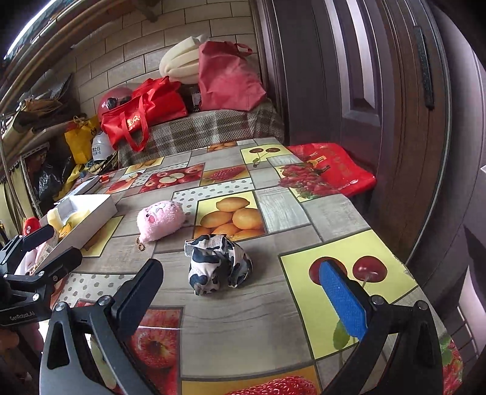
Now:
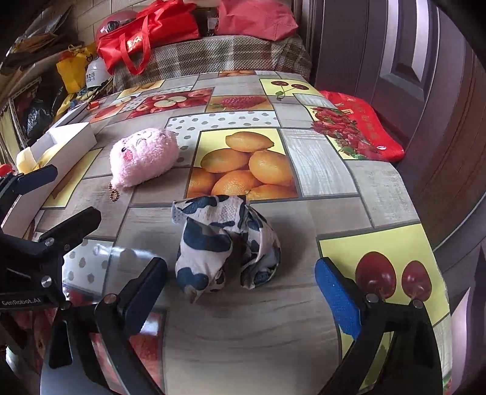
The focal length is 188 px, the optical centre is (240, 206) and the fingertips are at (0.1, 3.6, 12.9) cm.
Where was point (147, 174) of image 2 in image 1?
[165, 231]
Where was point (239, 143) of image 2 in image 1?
[225, 206]
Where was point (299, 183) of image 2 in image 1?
[266, 225]
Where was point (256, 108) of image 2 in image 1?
[237, 177]
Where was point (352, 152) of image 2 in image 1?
[308, 195]
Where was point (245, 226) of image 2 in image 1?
[226, 249]
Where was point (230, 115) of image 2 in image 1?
[218, 186]
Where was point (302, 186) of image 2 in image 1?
[268, 226]
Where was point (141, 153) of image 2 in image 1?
[160, 217]
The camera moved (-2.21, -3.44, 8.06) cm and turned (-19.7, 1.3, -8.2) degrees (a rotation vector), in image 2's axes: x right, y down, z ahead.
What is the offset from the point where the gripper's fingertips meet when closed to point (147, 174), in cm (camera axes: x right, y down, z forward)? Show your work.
Match in image 1: (165, 231)
Lens distortion: too large to triangulate
Depth ≈ 15.4 cm
Right of the camera ≈ -8.5 cm
Down from the camera ≈ -2.9 cm
Offset = (right, down, depth) - fingertips = (-8.5, -2.9, 15.4) - (0.1, 3.6, 12.9) = (-8.6, -6.5, 2.5) cm
Between the fingers? no
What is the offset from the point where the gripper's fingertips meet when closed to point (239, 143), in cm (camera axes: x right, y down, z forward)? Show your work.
Match in image 1: (225, 206)
Lens distortion: too large to triangulate
Depth ≈ 20.4 cm
Right of the camera ≈ -0.1 cm
Down from the camera ≈ -7.1 cm
Offset = (right, down, depth) - fingertips = (-0.1, -7.1, 20.4) - (0.1, 3.6, 12.9) = (-0.2, -10.7, 7.5) cm
Between the fingers? no
